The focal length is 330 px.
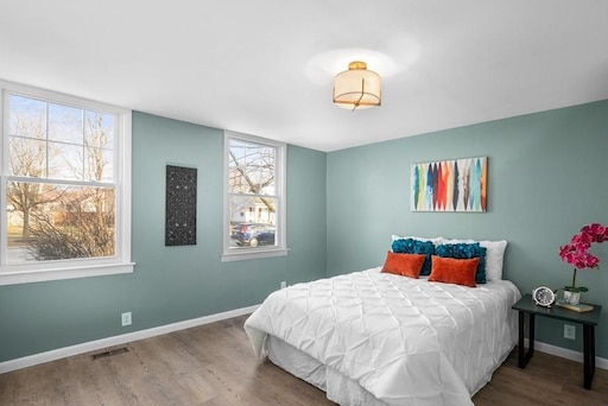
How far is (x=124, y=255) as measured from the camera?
3.44 m

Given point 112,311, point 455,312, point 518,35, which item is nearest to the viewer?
point 518,35

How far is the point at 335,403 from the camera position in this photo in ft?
7.49

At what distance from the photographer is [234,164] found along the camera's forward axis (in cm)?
440

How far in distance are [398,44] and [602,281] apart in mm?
2762

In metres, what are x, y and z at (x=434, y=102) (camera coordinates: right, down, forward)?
(1.21, -0.93, 3.04)

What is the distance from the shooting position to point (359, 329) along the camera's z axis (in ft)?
7.16

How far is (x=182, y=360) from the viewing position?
118 inches

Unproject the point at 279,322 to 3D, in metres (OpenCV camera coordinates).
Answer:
(-0.19, 0.97, 2.70)

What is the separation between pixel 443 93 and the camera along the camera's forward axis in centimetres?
281

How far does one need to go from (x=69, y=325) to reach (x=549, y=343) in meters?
4.49

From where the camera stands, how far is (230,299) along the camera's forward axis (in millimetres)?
4201

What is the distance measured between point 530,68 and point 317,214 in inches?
136

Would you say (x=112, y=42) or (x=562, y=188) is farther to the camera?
(x=562, y=188)

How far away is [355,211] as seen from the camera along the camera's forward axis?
194 inches

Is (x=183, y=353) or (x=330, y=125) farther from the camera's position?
(x=330, y=125)

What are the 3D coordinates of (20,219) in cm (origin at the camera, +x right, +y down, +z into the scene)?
(-239, 14, 296)

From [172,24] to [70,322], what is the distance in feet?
9.01

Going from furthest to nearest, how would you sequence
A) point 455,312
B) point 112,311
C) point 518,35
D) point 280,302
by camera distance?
point 112,311 > point 280,302 > point 455,312 > point 518,35

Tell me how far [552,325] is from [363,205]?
8.48ft

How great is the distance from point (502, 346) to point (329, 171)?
338cm

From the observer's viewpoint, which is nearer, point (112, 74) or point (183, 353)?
point (112, 74)

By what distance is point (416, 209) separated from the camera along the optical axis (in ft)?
13.5
